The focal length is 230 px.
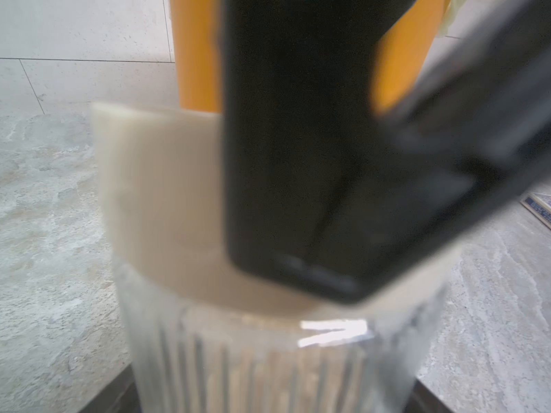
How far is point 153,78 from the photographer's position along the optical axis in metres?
0.458

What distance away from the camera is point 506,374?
16.5 cm

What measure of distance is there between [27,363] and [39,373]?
0.011 metres

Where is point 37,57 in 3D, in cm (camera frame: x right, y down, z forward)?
(-38.2, -22.4, 36.2)

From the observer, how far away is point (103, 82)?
0.420m

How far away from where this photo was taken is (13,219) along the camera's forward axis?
20.7 cm

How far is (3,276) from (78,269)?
0.051 metres

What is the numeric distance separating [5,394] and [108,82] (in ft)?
1.534

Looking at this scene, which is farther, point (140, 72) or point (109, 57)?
point (140, 72)

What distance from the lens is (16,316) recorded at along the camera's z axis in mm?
146

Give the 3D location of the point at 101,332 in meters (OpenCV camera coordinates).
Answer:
(-0.117, 0.079, 0.146)

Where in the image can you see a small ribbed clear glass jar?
(266, 365)

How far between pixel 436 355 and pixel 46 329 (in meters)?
0.269

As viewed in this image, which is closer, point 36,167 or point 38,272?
point 38,272

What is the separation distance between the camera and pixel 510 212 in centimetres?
32.3

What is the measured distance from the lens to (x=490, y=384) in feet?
0.518

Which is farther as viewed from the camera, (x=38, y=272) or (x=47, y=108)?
(x=47, y=108)

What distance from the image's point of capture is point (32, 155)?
28.7cm
